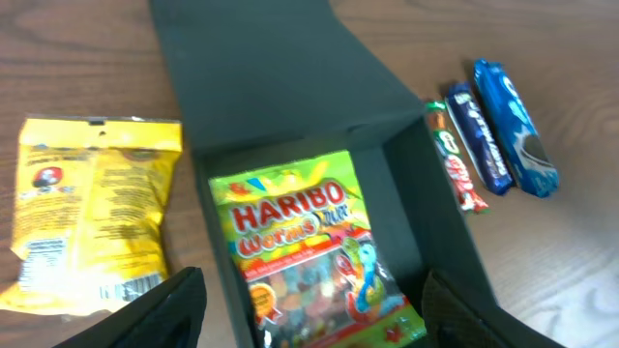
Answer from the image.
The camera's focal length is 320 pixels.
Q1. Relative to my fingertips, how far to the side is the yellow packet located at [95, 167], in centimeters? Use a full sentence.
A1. The left/right gap between the gripper fingers and the yellow packet located at [95, 167] measures 15.9 centimeters to the left.

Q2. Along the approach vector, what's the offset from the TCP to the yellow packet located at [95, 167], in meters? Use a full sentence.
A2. Looking down the gripper's axis, the fingertips are behind the yellow packet located at [95, 167] by 0.136 meters.

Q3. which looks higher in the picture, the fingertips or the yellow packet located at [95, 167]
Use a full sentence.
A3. In the picture, the yellow packet located at [95, 167] appears higher than the fingertips.

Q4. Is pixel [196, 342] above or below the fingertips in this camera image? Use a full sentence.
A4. Pixel [196, 342] appears below the fingertips in the camera image.

